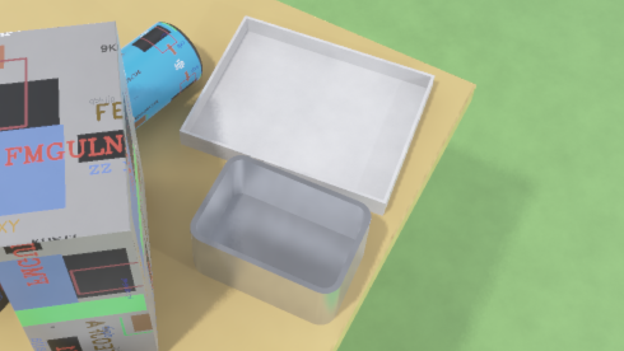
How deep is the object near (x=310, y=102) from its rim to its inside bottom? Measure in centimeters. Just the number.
1.9
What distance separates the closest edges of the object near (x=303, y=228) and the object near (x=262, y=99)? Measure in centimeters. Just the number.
2.4
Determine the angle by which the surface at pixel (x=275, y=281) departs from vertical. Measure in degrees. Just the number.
1
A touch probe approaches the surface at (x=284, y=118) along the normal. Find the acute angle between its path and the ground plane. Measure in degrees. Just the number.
90
